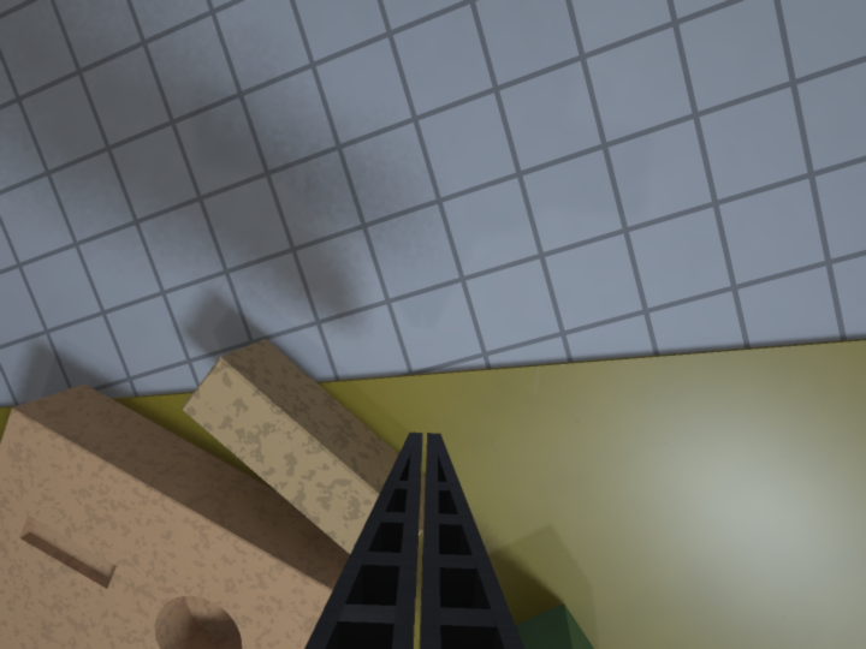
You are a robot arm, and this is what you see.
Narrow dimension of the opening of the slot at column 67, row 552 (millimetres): 11
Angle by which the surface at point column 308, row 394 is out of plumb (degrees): 0
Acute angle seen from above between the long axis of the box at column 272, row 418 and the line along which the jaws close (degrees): 38
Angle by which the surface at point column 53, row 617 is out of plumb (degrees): 90
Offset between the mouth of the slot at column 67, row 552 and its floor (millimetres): 4
